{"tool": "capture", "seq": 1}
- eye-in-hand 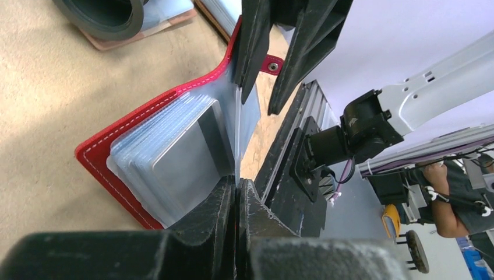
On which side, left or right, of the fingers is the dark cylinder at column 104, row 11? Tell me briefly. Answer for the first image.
That's left.
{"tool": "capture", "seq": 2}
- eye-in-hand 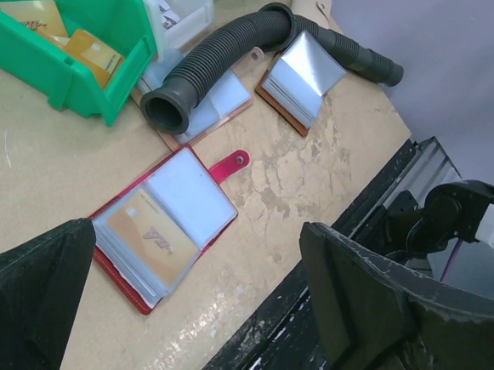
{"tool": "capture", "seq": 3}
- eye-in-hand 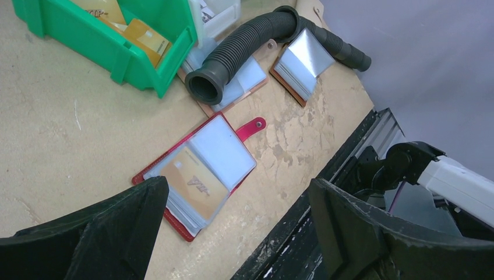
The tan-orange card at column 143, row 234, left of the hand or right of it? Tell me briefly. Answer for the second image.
Left, I think.
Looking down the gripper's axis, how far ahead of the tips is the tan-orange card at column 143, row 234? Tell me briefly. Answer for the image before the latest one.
It's 10.4 centimetres.
